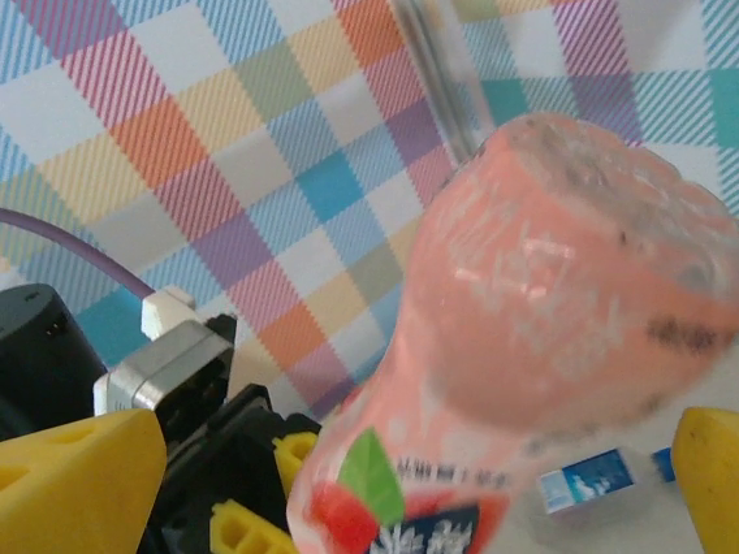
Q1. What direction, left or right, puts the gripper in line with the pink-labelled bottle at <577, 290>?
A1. right

